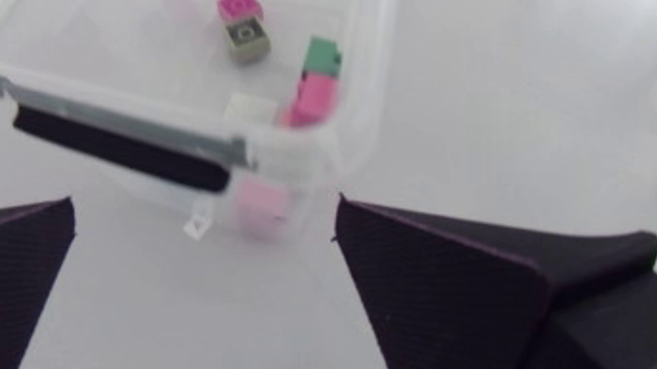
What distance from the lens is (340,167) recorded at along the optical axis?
138 millimetres

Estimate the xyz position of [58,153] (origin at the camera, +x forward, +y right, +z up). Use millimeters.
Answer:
(310, -223, 19)

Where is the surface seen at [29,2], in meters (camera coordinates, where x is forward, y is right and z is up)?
(0.172, -0.154, 0.093)

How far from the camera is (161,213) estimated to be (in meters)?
0.30

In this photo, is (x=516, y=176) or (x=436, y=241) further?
(x=516, y=176)

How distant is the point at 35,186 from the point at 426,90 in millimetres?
337

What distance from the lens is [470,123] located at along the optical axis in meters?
0.35

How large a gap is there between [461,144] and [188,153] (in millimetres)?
253

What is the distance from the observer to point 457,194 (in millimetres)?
320

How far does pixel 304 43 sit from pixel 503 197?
216mm

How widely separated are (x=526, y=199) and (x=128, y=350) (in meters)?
0.31

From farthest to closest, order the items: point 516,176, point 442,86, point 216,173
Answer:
point 442,86
point 516,176
point 216,173

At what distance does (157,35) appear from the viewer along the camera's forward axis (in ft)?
0.97

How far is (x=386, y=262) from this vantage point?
93 millimetres

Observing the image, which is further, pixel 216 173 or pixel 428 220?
pixel 216 173

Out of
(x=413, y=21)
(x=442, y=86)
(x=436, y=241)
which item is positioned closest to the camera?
(x=436, y=241)

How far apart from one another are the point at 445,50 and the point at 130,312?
1.103 feet

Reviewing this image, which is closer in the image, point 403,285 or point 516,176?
point 403,285

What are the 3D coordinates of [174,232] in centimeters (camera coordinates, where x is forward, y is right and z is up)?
(29.3, -10.7, -3.6)

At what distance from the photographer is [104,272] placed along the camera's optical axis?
27.5cm

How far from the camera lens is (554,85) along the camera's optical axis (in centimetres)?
36.9

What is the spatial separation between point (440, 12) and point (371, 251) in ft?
1.19

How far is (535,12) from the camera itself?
0.41 metres
